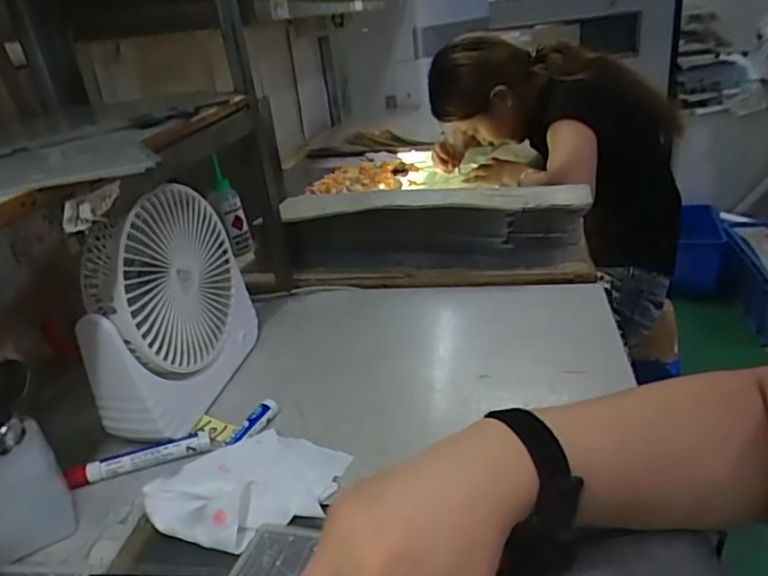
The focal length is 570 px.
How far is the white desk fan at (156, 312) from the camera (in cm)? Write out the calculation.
Edge pixels: (166, 183), (166, 438)
Real span ~ 23.9 cm
Apparent span = 438 - 183 = 255 px
Distance = focal length * real span / apparent span = 570 * 23.9 / 255 = 53.4 cm
